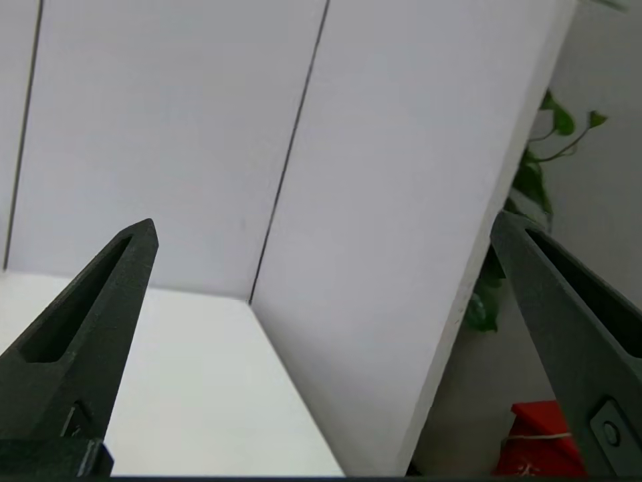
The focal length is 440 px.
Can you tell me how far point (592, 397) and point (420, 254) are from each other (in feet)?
1.401

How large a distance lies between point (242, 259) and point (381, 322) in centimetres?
32.0

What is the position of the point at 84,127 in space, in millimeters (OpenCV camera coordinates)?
(-348, -167, 618)

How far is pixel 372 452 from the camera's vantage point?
1.769 ft

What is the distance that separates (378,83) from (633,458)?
565 mm

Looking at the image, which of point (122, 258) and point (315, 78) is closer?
point (122, 258)

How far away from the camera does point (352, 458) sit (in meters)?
0.566

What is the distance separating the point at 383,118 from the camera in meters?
0.574

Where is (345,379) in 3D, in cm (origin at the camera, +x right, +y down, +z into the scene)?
(3.2, 18.8, 59.1)

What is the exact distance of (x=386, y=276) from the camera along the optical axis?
0.547 metres

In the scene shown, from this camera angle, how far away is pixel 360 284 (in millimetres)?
585

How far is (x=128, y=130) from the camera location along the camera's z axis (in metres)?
0.640

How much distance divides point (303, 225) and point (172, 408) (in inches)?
13.57

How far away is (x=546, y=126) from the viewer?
115.1cm

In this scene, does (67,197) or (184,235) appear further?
(184,235)

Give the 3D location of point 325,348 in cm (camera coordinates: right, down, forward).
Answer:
(0.5, 15.5, 63.0)

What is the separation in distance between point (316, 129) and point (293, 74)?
0.104m

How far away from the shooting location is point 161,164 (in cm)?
67.3

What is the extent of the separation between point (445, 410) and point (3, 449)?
1482mm

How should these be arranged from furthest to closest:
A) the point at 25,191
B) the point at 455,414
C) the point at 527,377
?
the point at 455,414 → the point at 527,377 → the point at 25,191

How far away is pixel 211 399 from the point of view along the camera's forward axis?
48.1cm

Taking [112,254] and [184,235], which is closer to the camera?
[112,254]

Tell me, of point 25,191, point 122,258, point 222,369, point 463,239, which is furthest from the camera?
point 25,191
